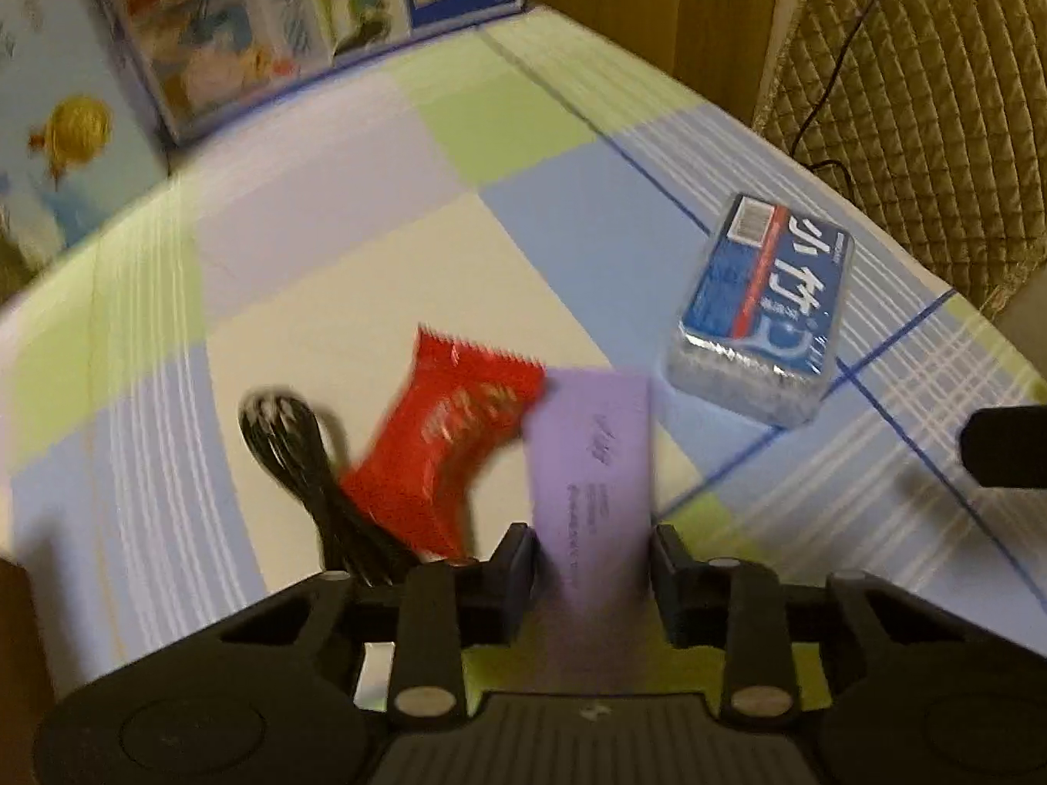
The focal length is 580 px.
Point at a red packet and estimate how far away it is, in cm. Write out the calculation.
Location: (465, 400)
Edges: (396, 536), (481, 347)
Size in the image = √((481 - 396)² + (536 - 347)²) = 207 px
Real size ≈ 6.6 cm
Distance from the camera = focal length · real size / size in the image = 580 · 6.6 / 207 = 18.5 cm
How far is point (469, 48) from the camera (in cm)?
34.1
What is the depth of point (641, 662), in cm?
15.2
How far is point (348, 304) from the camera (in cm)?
22.5
